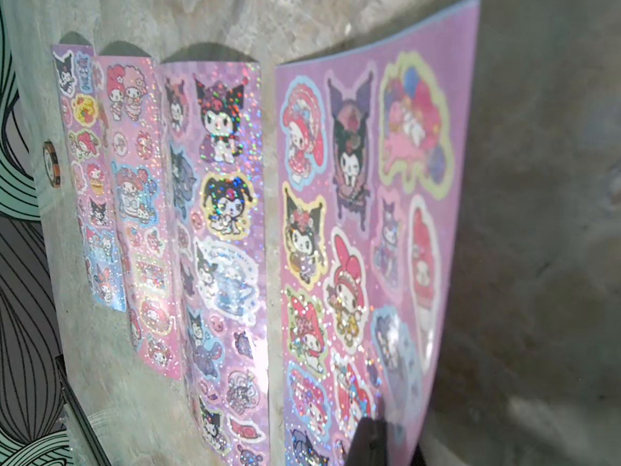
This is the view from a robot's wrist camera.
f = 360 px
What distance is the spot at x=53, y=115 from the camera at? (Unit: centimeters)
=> 34.7
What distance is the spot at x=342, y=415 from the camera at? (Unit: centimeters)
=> 10.5
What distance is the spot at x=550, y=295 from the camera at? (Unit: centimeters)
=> 6.3
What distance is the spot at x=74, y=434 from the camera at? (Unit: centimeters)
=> 58.8
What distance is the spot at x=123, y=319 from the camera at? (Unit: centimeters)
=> 29.6
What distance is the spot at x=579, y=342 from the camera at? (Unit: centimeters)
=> 6.0
